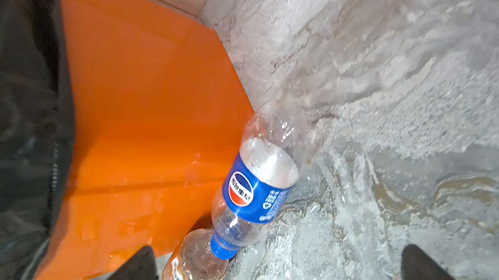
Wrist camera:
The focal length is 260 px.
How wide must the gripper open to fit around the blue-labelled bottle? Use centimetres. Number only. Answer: 5.1
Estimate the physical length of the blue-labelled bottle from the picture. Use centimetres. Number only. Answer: 15.6
